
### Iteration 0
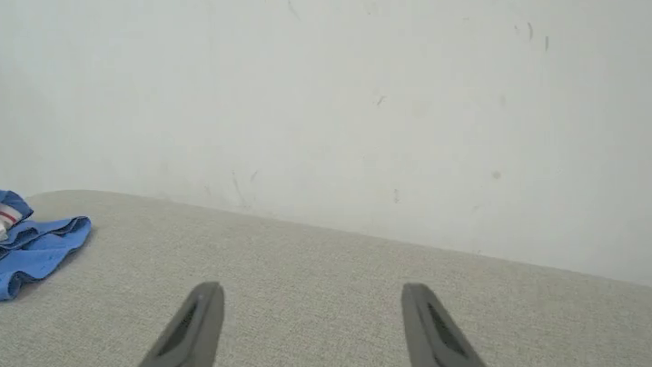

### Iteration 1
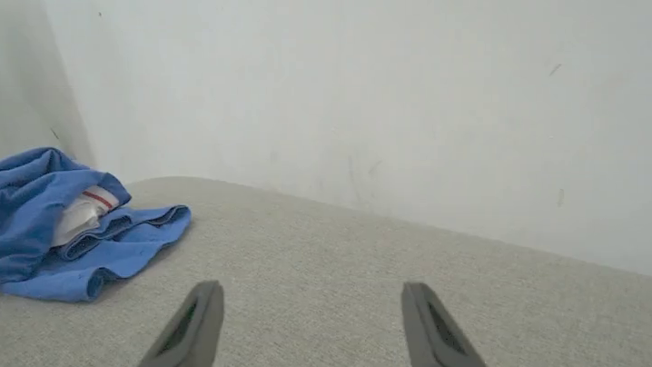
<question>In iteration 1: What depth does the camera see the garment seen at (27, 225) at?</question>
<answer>347 mm</answer>
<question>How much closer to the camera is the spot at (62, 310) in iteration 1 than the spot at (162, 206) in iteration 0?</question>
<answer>292 mm</answer>

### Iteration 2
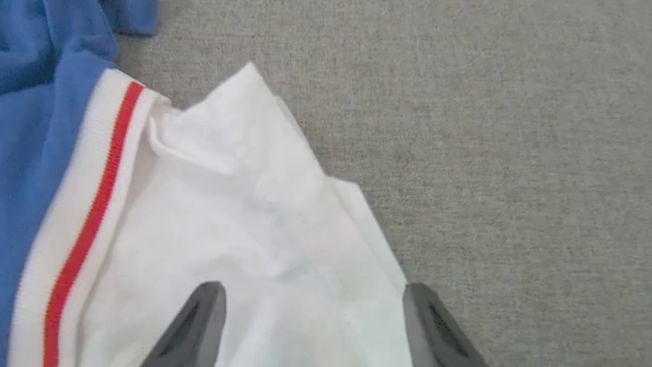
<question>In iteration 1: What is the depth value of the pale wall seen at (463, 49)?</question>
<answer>496 mm</answer>
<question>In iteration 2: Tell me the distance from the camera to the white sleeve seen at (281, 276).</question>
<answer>132 mm</answer>
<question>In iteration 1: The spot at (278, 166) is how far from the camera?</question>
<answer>724 mm</answer>
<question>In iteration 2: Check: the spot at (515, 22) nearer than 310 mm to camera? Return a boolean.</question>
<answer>True</answer>
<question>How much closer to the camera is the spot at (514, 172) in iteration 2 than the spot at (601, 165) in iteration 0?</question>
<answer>358 mm</answer>
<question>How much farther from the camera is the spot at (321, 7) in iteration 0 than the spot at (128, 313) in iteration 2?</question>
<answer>455 mm</answer>
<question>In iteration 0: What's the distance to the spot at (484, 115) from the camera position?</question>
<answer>551 mm</answer>
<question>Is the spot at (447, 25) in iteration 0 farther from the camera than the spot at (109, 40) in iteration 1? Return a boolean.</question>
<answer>False</answer>
